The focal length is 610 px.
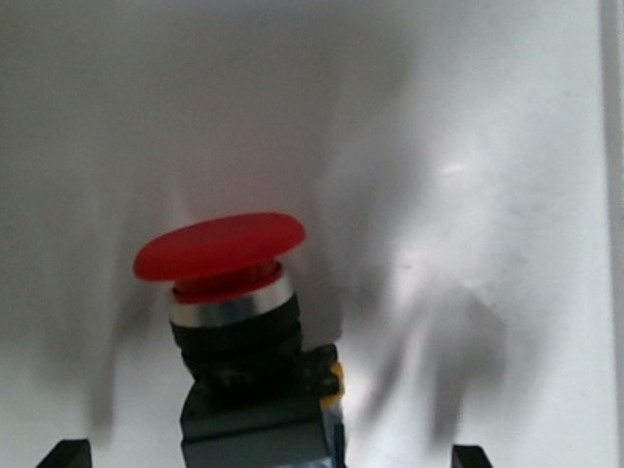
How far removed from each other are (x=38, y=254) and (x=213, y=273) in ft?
0.198

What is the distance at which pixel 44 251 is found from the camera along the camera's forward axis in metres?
0.167

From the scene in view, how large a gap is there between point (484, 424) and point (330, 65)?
0.361 feet

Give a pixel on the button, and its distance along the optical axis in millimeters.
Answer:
(243, 377), 144 millimeters

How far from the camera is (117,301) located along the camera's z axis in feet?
0.554

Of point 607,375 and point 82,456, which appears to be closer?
point 82,456

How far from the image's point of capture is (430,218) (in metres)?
0.165

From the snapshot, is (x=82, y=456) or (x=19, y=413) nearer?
(x=82, y=456)

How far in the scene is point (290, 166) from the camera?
0.533 feet

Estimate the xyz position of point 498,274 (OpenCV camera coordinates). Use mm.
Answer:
(51, 11, 167)

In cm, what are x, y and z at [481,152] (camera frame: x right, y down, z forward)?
(4.5, -2.2, 16.2)

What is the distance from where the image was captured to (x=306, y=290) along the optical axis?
0.555 feet

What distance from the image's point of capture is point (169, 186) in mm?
164

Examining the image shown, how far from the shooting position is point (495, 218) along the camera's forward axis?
0.165m

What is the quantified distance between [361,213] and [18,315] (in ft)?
0.327

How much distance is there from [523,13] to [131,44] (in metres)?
0.101

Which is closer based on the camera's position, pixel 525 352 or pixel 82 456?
pixel 82 456

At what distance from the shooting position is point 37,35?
158 mm
